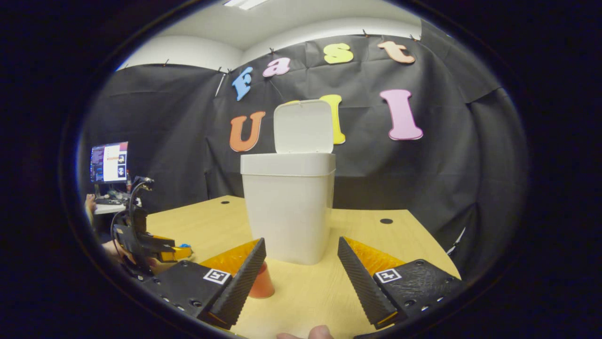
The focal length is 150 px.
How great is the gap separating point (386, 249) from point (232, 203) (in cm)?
83.7

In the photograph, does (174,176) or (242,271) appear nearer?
(242,271)

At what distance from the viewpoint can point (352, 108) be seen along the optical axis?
2.209 feet

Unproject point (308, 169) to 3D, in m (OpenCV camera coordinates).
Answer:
(0.011, -0.010, 0.271)

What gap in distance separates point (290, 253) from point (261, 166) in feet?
0.789

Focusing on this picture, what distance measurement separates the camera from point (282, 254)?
0.324 meters

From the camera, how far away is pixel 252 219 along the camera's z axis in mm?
330

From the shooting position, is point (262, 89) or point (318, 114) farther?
point (262, 89)

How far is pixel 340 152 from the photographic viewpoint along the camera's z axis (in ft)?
2.351

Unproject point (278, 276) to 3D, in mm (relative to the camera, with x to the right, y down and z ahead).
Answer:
(-56, 268, 270)

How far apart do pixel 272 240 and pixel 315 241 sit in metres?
0.105

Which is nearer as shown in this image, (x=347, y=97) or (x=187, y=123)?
(x=347, y=97)

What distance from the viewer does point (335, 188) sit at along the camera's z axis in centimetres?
73.8

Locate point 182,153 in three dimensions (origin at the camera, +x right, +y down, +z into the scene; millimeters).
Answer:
(-946, -185, 890)

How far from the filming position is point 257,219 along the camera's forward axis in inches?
12.77

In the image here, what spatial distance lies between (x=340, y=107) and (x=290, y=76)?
0.454 meters

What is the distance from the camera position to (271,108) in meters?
0.871

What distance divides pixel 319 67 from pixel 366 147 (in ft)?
2.185

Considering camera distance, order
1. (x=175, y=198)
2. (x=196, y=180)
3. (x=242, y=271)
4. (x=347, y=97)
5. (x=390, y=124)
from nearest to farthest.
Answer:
(x=242, y=271) < (x=390, y=124) < (x=347, y=97) < (x=175, y=198) < (x=196, y=180)

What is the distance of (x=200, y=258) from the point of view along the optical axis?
11.04 inches

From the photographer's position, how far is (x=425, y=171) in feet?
1.757

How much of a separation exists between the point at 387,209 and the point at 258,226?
0.632 metres

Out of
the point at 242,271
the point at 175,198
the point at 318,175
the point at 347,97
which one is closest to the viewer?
the point at 242,271
